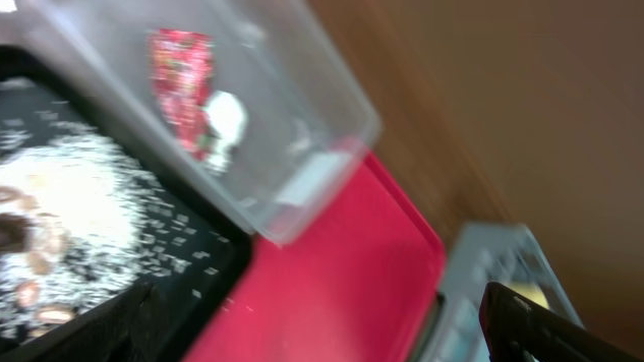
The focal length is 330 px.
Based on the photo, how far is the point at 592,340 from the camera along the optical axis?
0.201ft

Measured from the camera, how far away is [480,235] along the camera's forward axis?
597mm

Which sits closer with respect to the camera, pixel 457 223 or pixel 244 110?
pixel 244 110

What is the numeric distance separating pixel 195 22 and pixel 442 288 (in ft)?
1.749

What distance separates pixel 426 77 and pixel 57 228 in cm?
56.1

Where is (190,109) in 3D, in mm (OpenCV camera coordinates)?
(-130, -71, 328)

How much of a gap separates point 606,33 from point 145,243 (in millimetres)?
580

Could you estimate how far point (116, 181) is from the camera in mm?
304

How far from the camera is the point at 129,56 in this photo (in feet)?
1.045

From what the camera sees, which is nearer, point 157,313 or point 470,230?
point 157,313

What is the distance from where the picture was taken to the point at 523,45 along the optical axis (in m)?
0.462

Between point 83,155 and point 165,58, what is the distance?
0.118 m

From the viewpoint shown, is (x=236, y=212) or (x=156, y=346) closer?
(x=156, y=346)

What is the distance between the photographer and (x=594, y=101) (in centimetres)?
46.5

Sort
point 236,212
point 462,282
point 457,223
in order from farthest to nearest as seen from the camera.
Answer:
point 457,223 > point 462,282 > point 236,212

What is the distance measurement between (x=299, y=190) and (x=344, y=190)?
0.413 feet

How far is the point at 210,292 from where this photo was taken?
0.341 metres

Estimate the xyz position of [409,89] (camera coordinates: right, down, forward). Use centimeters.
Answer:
(14.9, -15.5, 56.1)

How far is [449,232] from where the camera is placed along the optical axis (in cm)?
59.2

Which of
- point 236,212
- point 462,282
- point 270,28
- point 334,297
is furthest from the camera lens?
point 462,282

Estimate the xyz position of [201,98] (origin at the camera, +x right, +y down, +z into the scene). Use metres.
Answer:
(-0.122, -0.084, 0.335)

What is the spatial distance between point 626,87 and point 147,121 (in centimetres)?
57.0

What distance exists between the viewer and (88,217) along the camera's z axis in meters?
0.290
